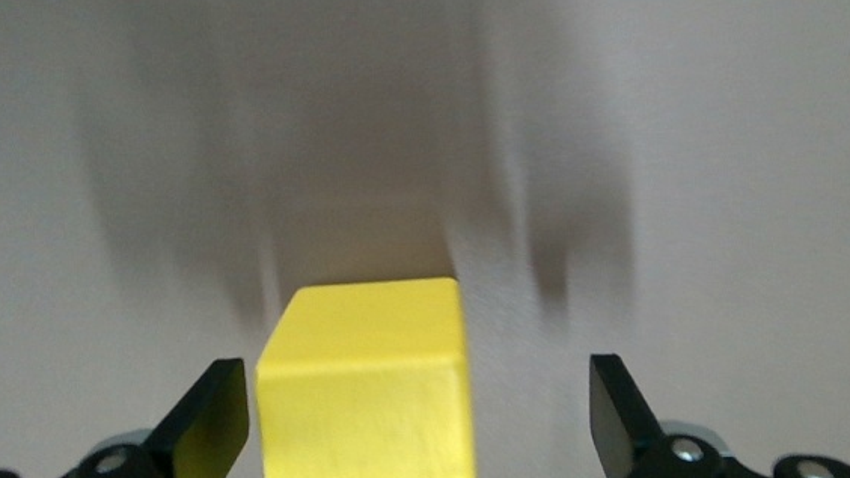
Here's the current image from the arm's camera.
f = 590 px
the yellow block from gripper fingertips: 0.045 metres.
